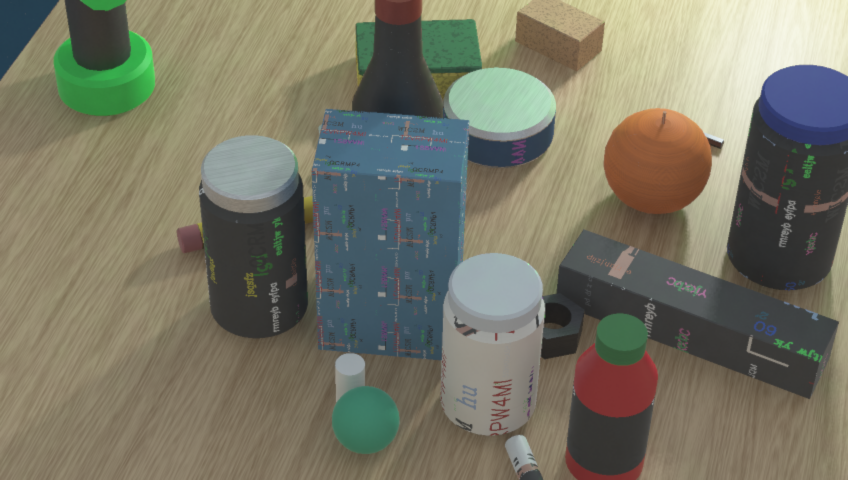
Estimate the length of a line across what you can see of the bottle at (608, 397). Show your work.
Actual size ≈ 4.9 cm
Edge pixels: (572, 393), (653, 403)
Size in pixels = √((653 − 572)² + (403 − 393)²) = 82 px
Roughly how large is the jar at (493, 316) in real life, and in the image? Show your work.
Actual size ≈ 12.0 cm
Edge pixels: (489, 434), (496, 253)
Size in pixels = √((496 − 489)² + (434 − 253)²) = 181 px
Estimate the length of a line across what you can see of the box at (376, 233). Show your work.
Actual size ≈ 9.4 cm
Edge pixels: (314, 231), (463, 238)
Size in pixels = √((463 − 314)² + (238 − 231)²) = 149 px
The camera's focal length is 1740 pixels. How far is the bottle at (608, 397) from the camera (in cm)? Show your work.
Distance from the camera = focal length × actual size / size in pixels = 1740 × 4.9 / 82 = 104.0 cm
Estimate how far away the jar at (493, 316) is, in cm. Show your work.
Distance from the camera = focal length × actual size / size in pixels = 1740 × 12.0 / 181 = 115.4 cm
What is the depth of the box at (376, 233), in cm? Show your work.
Distance from the camera = focal length × actual size / size in pixels = 1740 × 9.4 / 149 = 109.8 cm
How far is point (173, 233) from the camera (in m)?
1.246
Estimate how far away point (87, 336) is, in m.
1.172
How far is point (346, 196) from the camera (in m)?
1.066
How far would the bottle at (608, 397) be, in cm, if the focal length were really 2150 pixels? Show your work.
Distance from the camera = focal length × actual size / size in pixels = 2150 × 4.9 / 82 = 128.5 cm
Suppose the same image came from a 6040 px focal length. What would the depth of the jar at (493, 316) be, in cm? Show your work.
Distance from the camera = focal length × actual size / size in pixels = 6040 × 12.0 / 181 = 400.4 cm
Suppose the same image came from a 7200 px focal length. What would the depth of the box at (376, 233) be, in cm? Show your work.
Distance from the camera = focal length × actual size / size in pixels = 7200 × 9.4 / 149 = 454.2 cm
